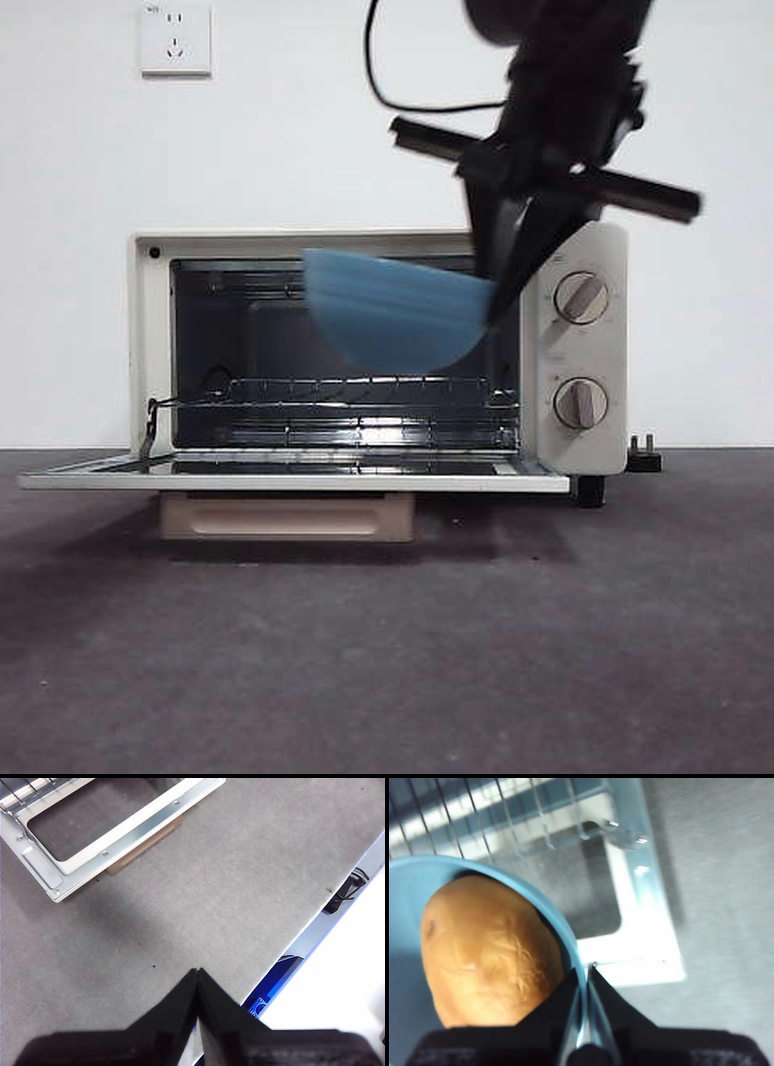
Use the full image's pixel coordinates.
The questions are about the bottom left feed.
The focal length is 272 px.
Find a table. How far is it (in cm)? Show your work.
Position in the image: (240, 867)
Opposite edges: (4, 953), (361, 854)
Size in the image = √((361 - 4)² + (953 - 854)²) = 370 px
True size ≈ 51.9 cm
Distance from the camera = focal length × true size / size in the image = 272 × 51.9 / 370 = 38.2 cm
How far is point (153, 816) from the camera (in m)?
0.370
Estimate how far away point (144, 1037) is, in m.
0.056
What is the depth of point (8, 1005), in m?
0.330
